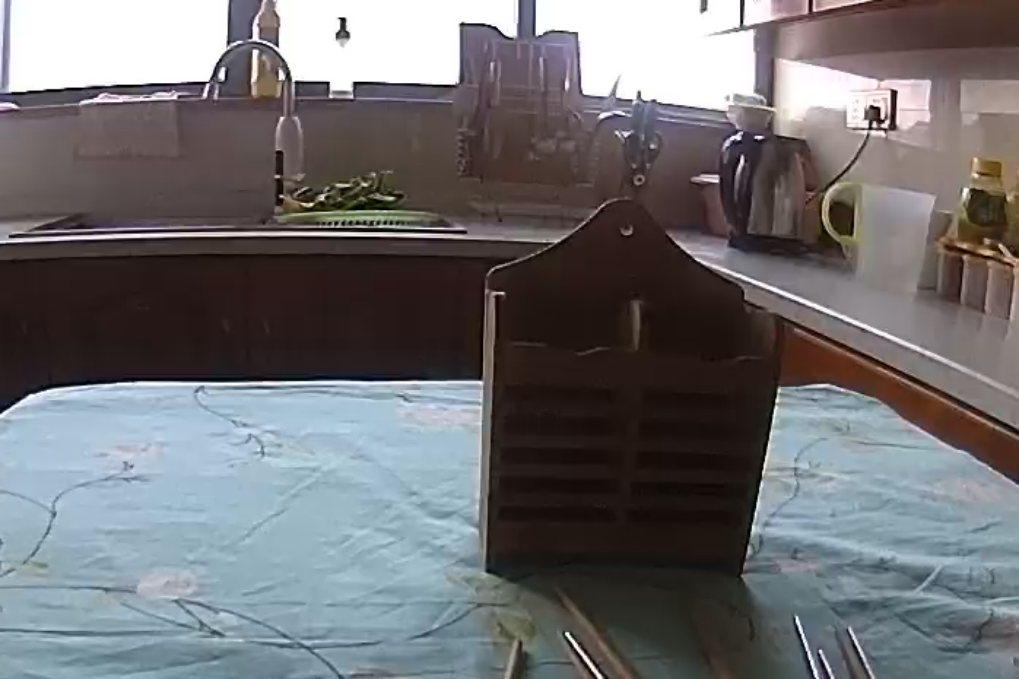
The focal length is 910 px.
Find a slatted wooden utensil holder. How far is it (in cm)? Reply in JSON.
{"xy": [628, 364], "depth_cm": 45.4}
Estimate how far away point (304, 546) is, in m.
0.506
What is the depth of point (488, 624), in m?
0.437
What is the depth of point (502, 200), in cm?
200.5
